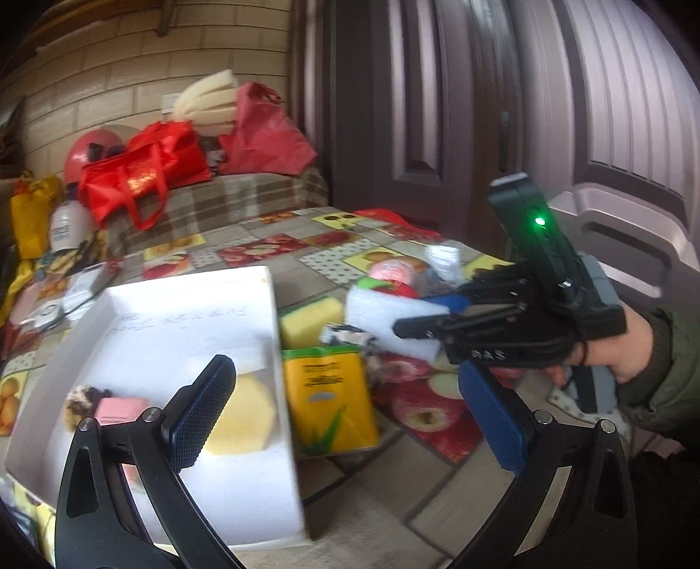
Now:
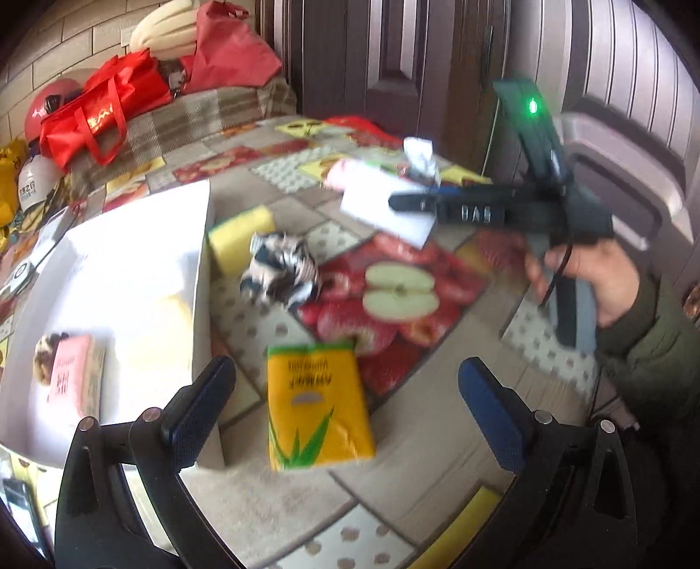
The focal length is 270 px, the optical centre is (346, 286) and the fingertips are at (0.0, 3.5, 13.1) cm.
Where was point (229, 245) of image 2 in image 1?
[300, 332]
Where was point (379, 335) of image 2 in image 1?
[448, 412]
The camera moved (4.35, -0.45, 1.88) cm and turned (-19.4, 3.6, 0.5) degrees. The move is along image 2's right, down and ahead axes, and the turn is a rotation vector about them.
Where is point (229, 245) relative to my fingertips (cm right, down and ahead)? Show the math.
In image 1: (300, 332)
Lens distortion: too large to triangulate
Depth ≈ 20.4 cm
Right of the camera ≈ -9.6 cm
Down from the camera ≈ -3.4 cm
Offset = (right, down, depth) − fingertips = (-9.6, -3.4, 20.4) − (0.0, 3.5, 13.1) = (-9.6, -6.9, 7.3) cm
Between the fingers? no
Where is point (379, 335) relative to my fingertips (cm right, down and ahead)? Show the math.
In image 1: (448, 412)
Lens distortion: too large to triangulate
Depth ≈ 19.0 cm
Right of the camera = (x − centre x) × depth / focal length = (379 − 346) × 19.0 / 270 = 2.3 cm
Down from the camera = (y − centre y) × depth / focal length = (335 − 286) × 19.0 / 270 = 3.4 cm
Offset = (right, down, depth) − fingertips = (2.3, 3.4, 19.0) − (0.0, 3.5, 13.1) = (2.3, -0.1, 5.9) cm
Between the fingers? no
